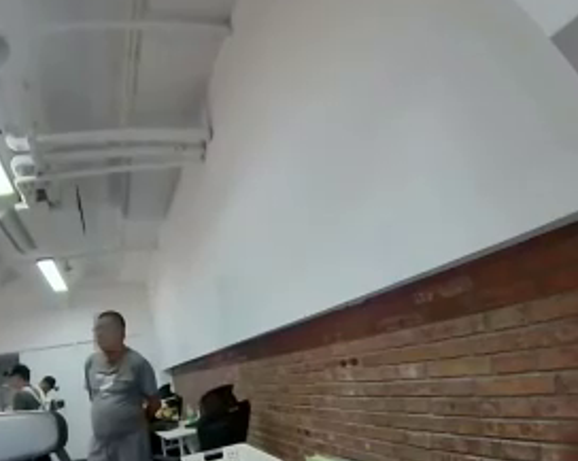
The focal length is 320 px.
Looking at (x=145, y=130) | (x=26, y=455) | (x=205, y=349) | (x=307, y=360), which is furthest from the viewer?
(x=205, y=349)

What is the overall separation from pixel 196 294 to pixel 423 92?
7.521 ft

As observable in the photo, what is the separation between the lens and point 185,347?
10.147 ft

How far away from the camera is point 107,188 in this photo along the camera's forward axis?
2.821m

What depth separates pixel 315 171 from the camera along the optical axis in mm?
1330

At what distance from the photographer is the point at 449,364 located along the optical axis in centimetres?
95.0

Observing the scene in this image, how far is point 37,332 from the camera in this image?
380.9 centimetres

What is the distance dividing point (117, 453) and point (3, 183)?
6.690 feet

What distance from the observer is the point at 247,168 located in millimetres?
1815

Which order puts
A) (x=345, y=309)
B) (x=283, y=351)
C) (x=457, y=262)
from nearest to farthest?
(x=457, y=262), (x=345, y=309), (x=283, y=351)

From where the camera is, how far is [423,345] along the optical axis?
1.040 m

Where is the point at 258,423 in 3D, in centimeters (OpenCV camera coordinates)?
(-14.7, 132.3, 198.3)

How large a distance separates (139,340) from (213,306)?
3.155 meters

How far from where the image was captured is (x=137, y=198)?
3.112 m

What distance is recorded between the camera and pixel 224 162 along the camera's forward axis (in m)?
2.063

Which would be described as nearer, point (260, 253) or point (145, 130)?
point (260, 253)

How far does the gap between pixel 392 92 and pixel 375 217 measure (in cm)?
36.9

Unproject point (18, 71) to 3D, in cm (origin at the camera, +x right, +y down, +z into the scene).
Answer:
(-147.8, -112.5, 154.8)

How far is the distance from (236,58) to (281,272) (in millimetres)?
1212

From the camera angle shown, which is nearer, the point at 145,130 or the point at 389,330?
the point at 389,330

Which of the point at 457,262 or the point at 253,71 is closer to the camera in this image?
the point at 457,262

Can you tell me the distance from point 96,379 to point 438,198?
5.681ft

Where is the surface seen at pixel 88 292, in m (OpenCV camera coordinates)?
(-3.213, 0.840, 4.494)
